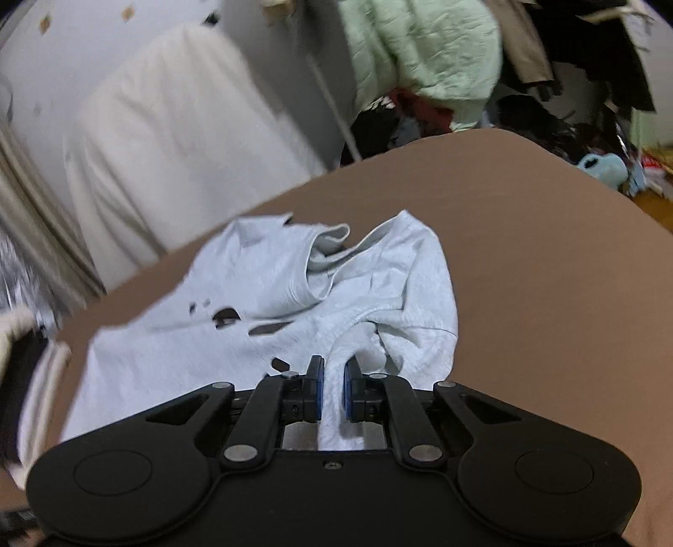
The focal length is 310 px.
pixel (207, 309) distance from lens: 0.374 m
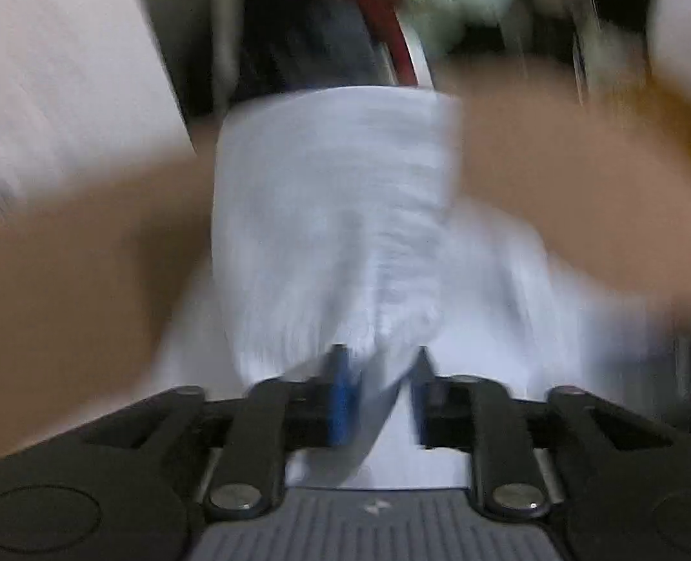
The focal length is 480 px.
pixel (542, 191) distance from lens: 0.361 m
